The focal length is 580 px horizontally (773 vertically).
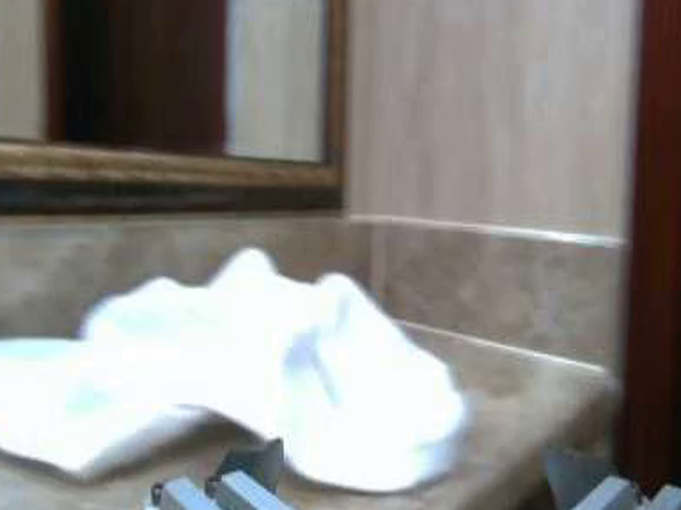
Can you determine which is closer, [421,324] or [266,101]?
[421,324]

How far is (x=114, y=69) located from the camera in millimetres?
1496

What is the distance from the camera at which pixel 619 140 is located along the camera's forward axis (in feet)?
2.040

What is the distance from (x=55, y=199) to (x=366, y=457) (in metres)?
0.329

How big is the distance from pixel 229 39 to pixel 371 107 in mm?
353

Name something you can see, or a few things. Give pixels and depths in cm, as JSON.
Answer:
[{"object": "towel", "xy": [238, 378], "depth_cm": 40.0}]

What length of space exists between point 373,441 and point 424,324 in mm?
389

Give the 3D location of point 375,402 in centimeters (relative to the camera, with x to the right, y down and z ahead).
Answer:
(2.7, 8.5, 44.1)

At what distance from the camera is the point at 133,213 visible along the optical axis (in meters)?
0.580

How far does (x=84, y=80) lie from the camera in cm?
152.7

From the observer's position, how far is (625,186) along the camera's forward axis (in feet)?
2.019

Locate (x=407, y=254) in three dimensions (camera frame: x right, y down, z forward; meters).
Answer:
(0.093, -0.001, 0.798)

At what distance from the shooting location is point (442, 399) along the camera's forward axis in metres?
0.432

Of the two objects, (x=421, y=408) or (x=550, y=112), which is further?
(x=550, y=112)

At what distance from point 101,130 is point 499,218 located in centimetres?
116.7

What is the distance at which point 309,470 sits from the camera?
0.369 meters

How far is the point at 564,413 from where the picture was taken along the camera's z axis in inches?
20.54

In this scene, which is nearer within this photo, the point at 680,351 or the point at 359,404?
the point at 359,404
